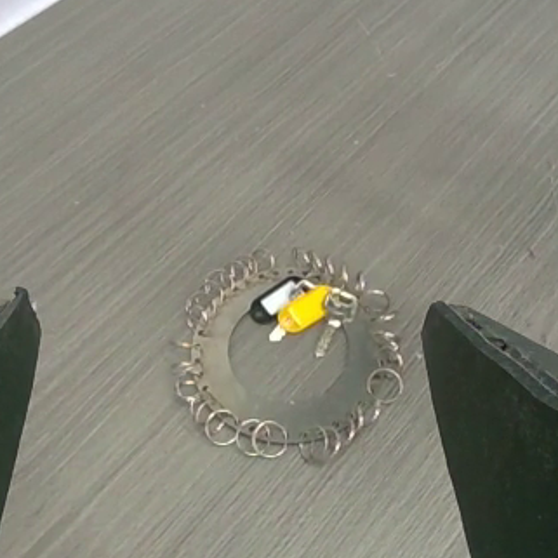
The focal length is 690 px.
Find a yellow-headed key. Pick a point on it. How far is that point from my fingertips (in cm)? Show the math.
Where the fingertips would meet: pixel (234, 318), depth ≈ 14.9 cm
Yellow-headed key: pixel (305, 310), depth ≈ 49.9 cm
Forward = object depth − fingertip depth = 49.9 − 14.9 = 35.0 cm
Right of the fingertips ≈ 4.3 cm
Down from the fingertips ≈ 3.7 cm
Total distance = √(forward² + right² + down²) = √(35.0² + 4.3² + 3.7²) = 35.5 cm
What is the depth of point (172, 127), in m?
0.64
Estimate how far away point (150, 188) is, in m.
0.59
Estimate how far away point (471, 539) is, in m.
0.12
